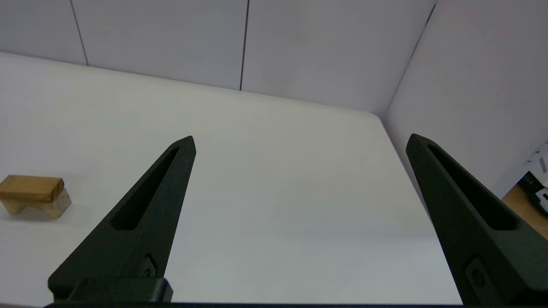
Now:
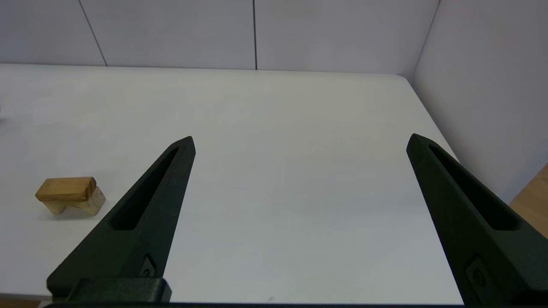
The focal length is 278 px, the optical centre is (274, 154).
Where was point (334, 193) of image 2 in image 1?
[304, 218]
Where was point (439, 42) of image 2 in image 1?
[410, 88]
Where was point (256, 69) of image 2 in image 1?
[240, 90]
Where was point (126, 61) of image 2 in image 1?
[110, 63]
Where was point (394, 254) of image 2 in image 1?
[355, 281]
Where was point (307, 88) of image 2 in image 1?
[287, 113]
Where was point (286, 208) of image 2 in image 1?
[256, 228]
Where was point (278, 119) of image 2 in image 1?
[256, 140]
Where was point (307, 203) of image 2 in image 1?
[277, 225]
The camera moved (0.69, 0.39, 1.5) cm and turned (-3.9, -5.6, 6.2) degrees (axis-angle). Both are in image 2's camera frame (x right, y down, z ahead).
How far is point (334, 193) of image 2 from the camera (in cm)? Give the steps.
Match in image 1: (304, 218)
Lens distortion: small
With the camera's turn undone = (304, 218) rotated by (3.9, 5.6, -6.2) degrees = (337, 194)
Shift in x = 337 - 334 = 3 px, too small to triangulate
Depth ≈ 40.0 cm
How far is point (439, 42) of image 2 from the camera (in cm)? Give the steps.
Match in image 1: (410, 88)
Lens distortion: small
With the camera's turn undone = (410, 88) rotated by (3.9, 5.6, -6.2) degrees = (439, 46)
Shift in y = 46 - 42 = 4 px, too small to triangulate
Depth ≈ 56.8 cm
